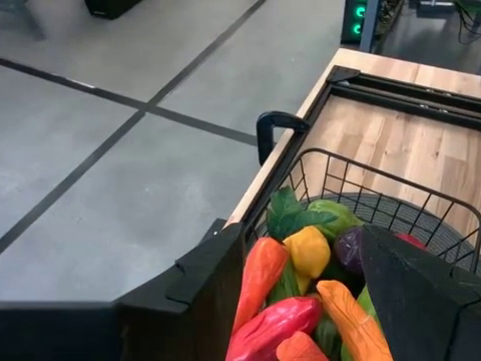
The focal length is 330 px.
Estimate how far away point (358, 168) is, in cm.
55.3
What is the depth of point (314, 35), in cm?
247.1
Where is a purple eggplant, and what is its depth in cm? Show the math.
Position in the image: (347, 247)
Edge pixels: (347, 269), (348, 228)
Size in pixels = √((348 - 347)² + (269 - 228)²) = 41 px
Real size ≈ 4.7 cm
Depth = focal length · real size / size in pixels = 330 · 4.7 / 41 = 37.8 cm
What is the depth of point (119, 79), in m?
2.175
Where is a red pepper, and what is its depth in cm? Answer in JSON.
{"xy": [293, 315], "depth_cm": 27.7}
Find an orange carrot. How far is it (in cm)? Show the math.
Position in the image: (269, 256)
Edge pixels: (233, 334), (275, 241)
Size in pixels = √((275 - 233)² + (334 - 241)²) = 102 px
Real size ≈ 9.8 cm
Depth = focal length · real size / size in pixels = 330 · 9.8 / 102 = 31.7 cm
